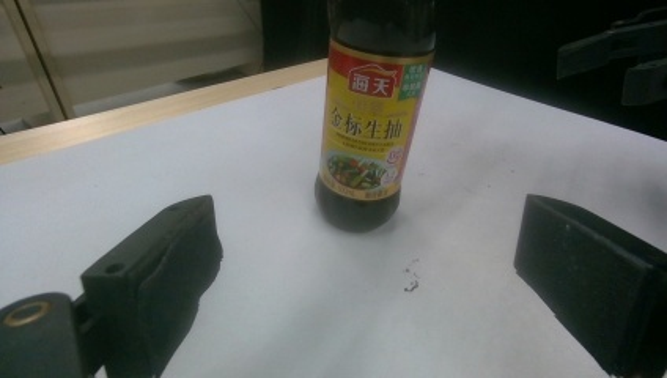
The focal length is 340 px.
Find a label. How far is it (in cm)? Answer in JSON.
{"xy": [376, 82], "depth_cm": 18.2}
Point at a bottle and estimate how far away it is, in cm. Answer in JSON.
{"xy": [383, 29], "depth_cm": 16.6}
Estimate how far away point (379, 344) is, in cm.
19.0
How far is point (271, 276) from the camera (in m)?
0.218
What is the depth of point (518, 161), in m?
0.366
